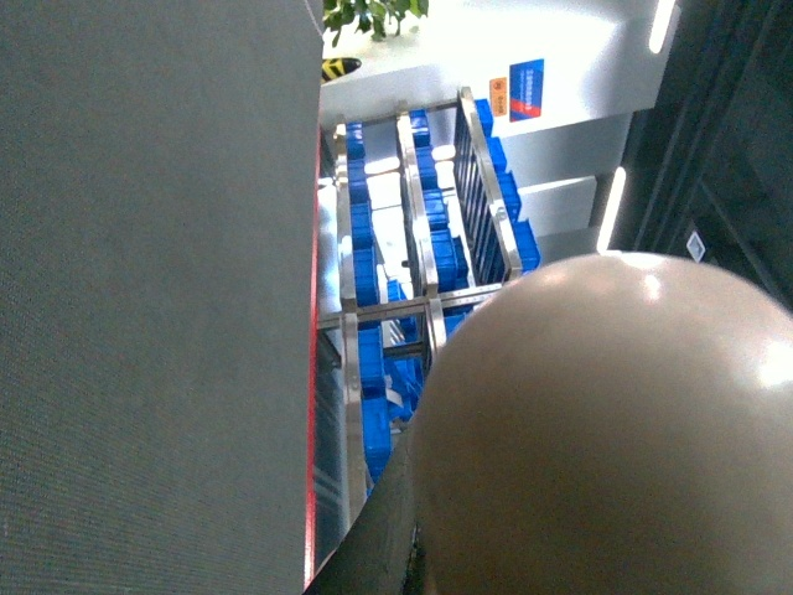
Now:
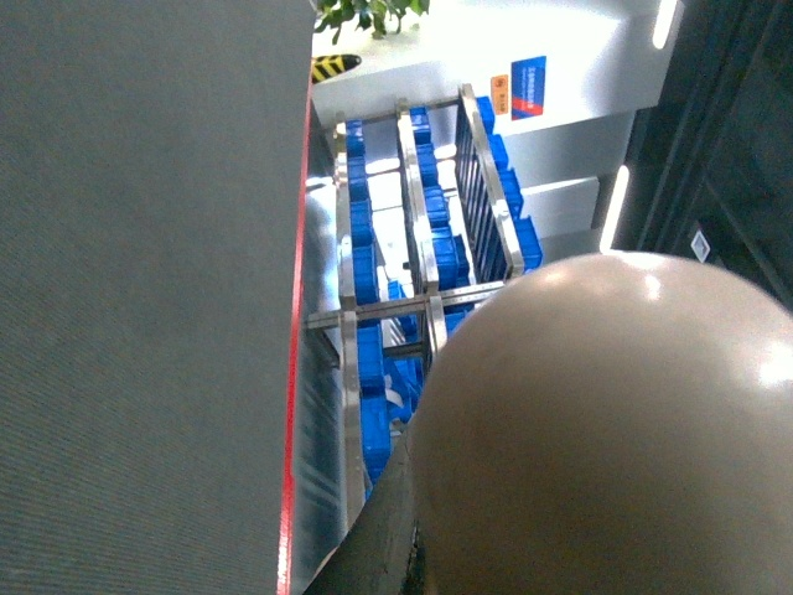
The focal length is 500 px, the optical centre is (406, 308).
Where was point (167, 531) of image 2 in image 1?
[221, 539]
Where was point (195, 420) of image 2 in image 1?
[236, 445]
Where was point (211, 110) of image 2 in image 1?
[239, 165]
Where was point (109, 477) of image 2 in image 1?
[180, 498]
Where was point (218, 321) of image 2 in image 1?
[251, 356]
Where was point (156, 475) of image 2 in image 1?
[211, 494]
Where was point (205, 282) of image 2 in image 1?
[240, 322]
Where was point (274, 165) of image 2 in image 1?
[290, 200]
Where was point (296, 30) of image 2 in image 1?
[306, 63]
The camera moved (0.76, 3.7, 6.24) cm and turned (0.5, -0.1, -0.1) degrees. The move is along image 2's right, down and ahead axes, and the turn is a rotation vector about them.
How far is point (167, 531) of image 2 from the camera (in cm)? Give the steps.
In image 1: (221, 539)
Lens distortion: small
Corrected for the turn = (221, 539) rotated by (-0.5, 0.1, 0.1) degrees = (221, 544)
Shift in x = 221 − 167 = 54 px
Pixels from centre = 221 − 406 = -185 px
Depth = (focal length × move right − pixels from centre × move ahead) / shift = (500 × 0.76 − (-185) × 6.24) / 54 = (380 − (-1154.4)) / 54 = 1534.4 / 54 = 28.4 cm
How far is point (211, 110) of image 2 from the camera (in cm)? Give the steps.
In image 1: (239, 165)
Lens distortion: small
Corrected for the turn = (239, 165) rotated by (-0.5, 0.1, 0.1) degrees = (241, 170)
Shift in y = 170 − 110 = 60 px
Pixels from centre = 170 − 308 = -138 px
Depth = (focal length × move down − pixels from centre × move ahead) / shift = (500 × 3.7 − (-138) × 6.24) / 60 = (1850 − (-861.12)) / 60 = 2711.12 / 60 = 45.2 cm
